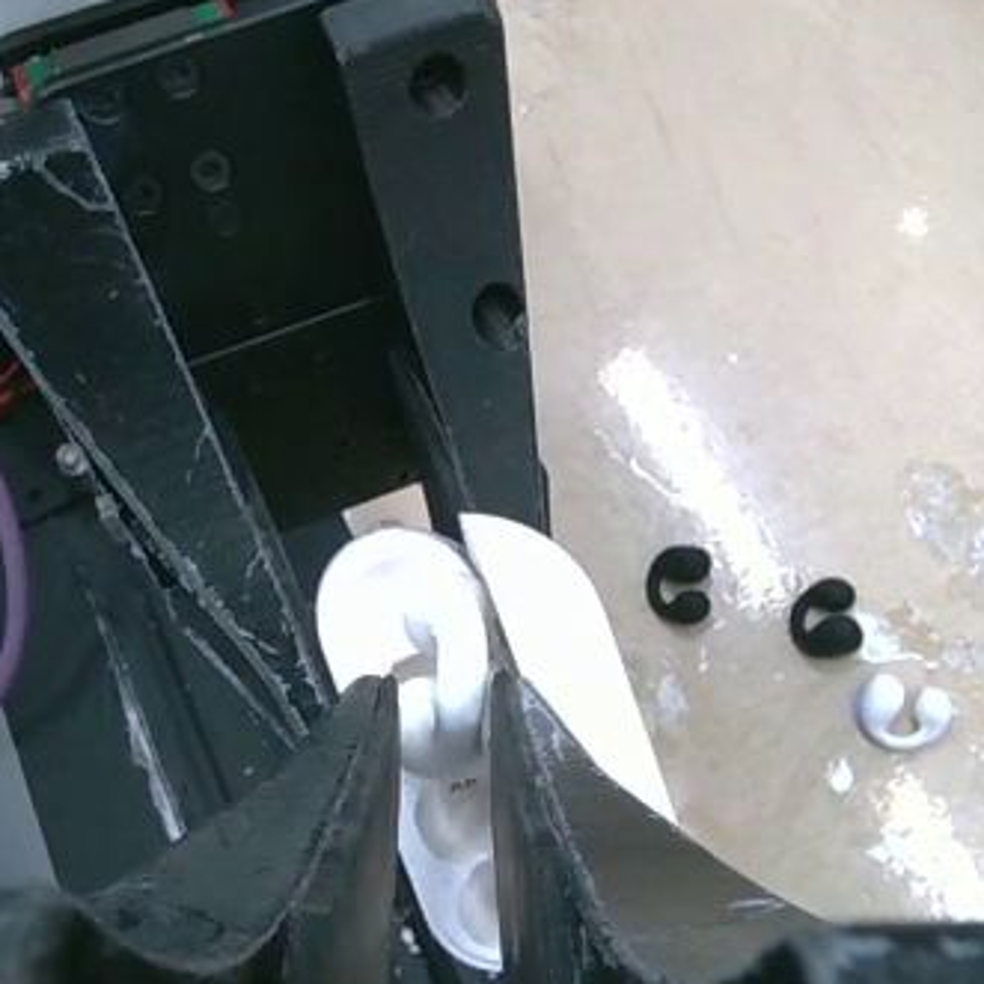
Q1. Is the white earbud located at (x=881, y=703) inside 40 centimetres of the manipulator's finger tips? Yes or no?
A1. Yes

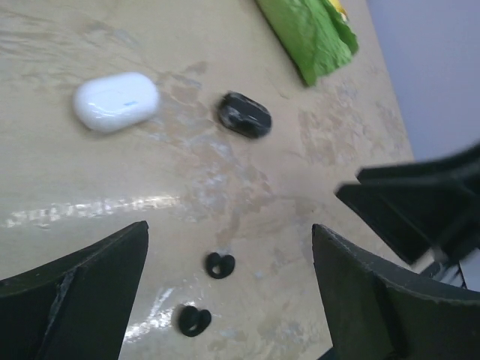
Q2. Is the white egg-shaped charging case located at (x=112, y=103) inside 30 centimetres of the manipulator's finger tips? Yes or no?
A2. Yes

